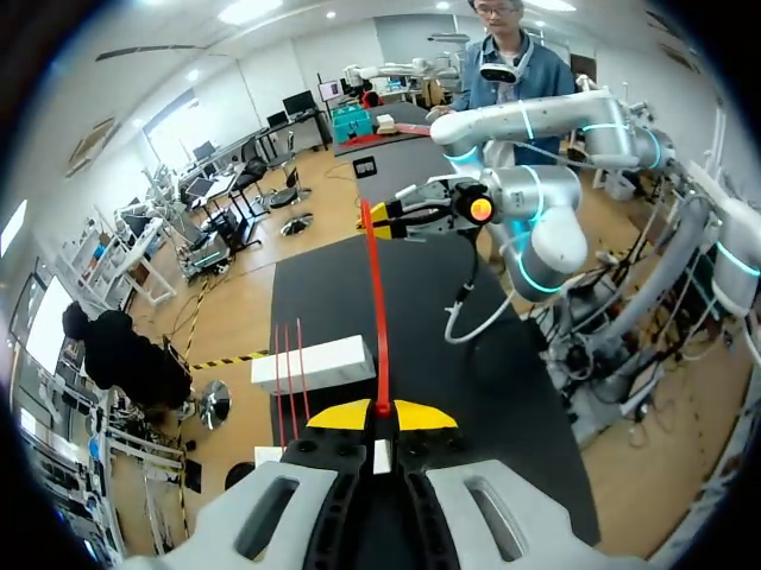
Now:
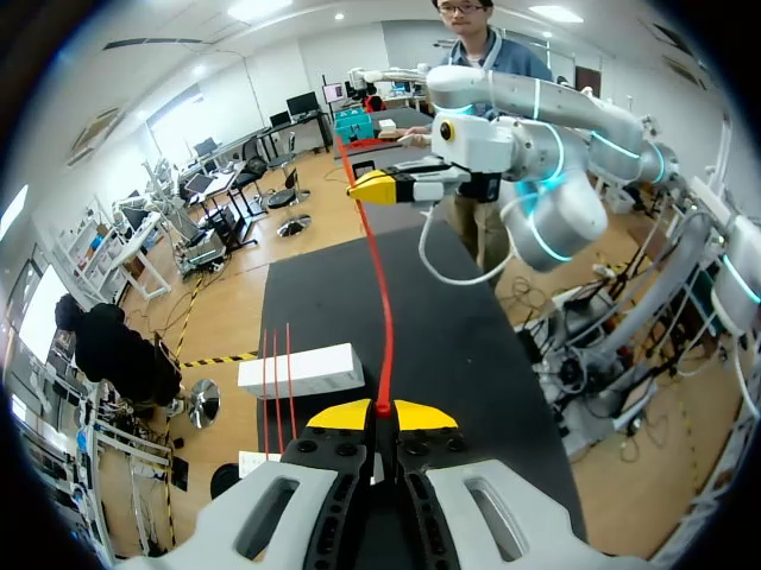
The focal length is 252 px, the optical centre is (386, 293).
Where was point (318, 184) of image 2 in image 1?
[319, 182]
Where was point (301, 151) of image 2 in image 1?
[300, 150]
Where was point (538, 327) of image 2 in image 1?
[543, 315]
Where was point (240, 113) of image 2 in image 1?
[237, 115]
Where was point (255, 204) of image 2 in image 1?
[256, 205]
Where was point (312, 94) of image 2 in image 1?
[307, 93]
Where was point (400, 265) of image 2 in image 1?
[404, 258]
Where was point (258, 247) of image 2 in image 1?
[262, 247]
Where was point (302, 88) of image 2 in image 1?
[298, 87]
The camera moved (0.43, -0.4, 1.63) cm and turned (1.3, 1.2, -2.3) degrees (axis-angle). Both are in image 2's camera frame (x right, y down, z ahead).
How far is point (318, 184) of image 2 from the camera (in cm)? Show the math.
In image 1: (319, 182)
Lens distortion: too large to triangulate
Estimated depth ≈ 307.4 cm
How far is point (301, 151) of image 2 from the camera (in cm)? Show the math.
In image 1: (300, 150)
Lens distortion: too large to triangulate
Estimated depth ≈ 415.6 cm
